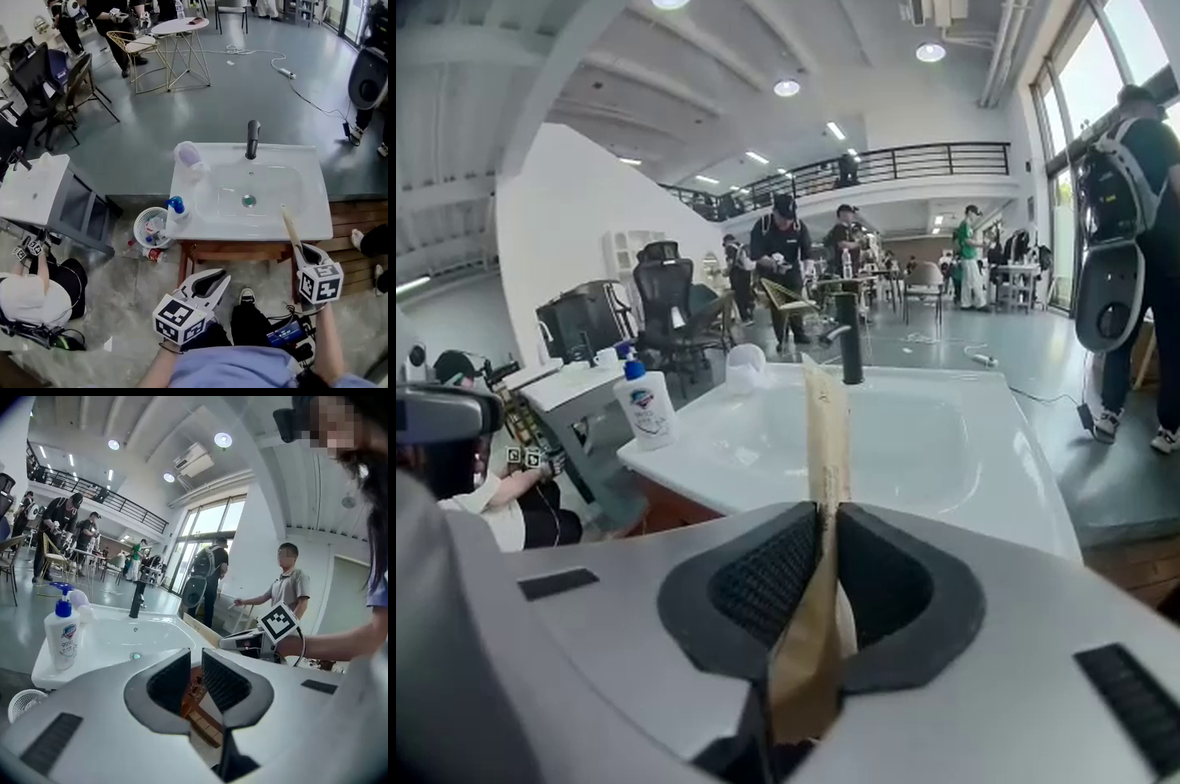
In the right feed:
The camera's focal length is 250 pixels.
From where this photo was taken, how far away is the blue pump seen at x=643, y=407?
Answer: 0.36m.
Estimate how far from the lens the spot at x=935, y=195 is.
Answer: 3.66m.
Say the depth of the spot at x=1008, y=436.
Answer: 0.25m.
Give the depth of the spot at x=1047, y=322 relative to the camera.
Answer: 2.10m.
